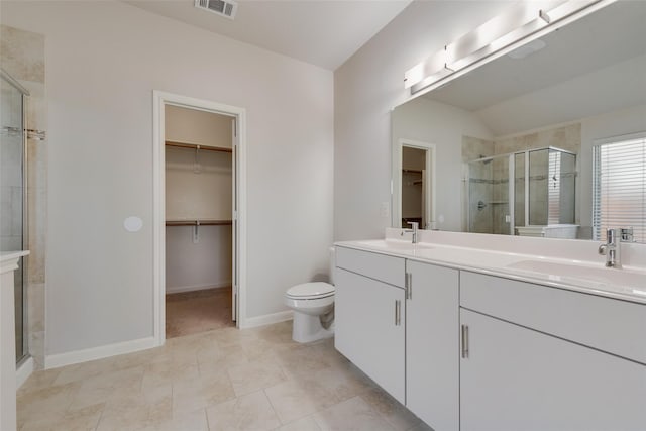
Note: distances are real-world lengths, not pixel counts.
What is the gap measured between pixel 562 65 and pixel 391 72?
47.3 inches

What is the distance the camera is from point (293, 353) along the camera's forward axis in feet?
6.79

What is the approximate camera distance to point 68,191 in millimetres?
1908

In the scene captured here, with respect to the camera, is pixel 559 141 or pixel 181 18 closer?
pixel 559 141

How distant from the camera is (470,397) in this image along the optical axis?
40.8 inches

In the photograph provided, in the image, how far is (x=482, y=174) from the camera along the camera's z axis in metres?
1.63

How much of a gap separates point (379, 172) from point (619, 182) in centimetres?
148

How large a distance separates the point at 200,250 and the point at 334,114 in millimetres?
2543

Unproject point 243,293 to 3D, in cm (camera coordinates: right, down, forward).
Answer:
(-74, 73, 254)

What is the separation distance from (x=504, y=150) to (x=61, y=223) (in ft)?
9.55

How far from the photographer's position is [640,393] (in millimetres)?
675

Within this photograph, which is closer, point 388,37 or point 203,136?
point 388,37

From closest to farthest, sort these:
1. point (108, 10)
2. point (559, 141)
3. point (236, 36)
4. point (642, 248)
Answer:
point (642, 248)
point (559, 141)
point (108, 10)
point (236, 36)

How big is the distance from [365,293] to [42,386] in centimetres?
207

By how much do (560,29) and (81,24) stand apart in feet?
9.72

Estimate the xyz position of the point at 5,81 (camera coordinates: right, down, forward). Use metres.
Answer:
(-1.93, -0.82, 1.64)

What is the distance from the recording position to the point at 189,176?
365 cm

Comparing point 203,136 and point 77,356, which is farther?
point 203,136

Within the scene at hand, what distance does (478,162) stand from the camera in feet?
5.40

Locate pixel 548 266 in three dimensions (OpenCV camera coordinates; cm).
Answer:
(99, 22, 118)

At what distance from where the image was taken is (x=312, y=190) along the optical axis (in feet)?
9.53

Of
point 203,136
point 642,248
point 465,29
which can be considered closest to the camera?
point 642,248

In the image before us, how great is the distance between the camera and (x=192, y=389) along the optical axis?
1.64m
